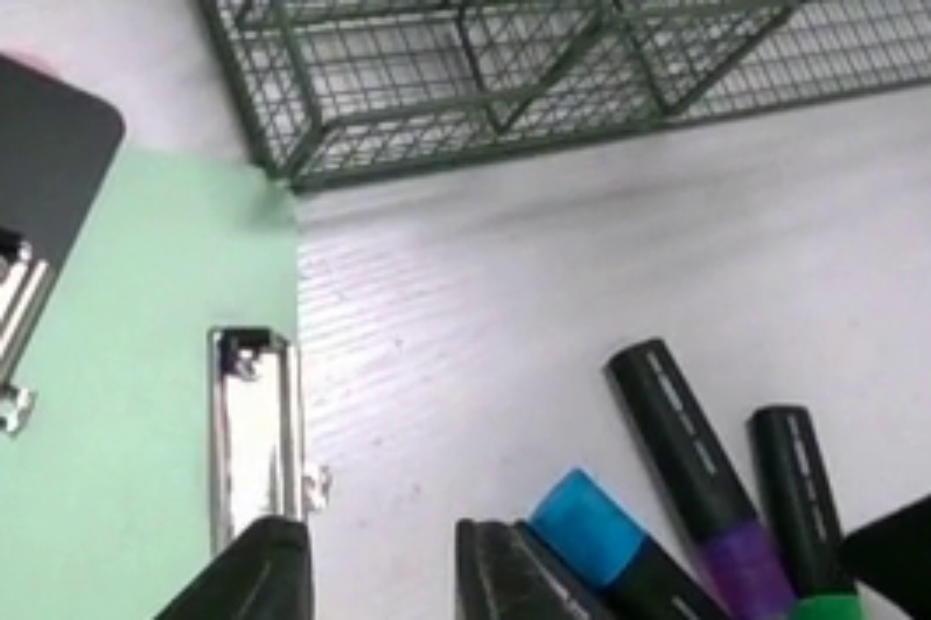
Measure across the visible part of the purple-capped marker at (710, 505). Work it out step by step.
True size ≈ 10.5 cm
Endpoints: (626, 349), (771, 617)
Apparent size = √((771 − 626)² + (617 − 349)²) = 305 px
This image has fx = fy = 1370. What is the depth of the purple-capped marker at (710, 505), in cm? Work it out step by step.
Depth = focal length × true size ÷ apparent size = 1370 × 10.5 ÷ 305 = 47.2 cm
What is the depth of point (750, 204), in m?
0.554
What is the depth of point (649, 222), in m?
0.528
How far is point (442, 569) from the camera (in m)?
0.439
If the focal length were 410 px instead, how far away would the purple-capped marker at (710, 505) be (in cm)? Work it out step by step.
Depth = focal length × true size ÷ apparent size = 410 × 10.5 ÷ 305 = 14.1 cm
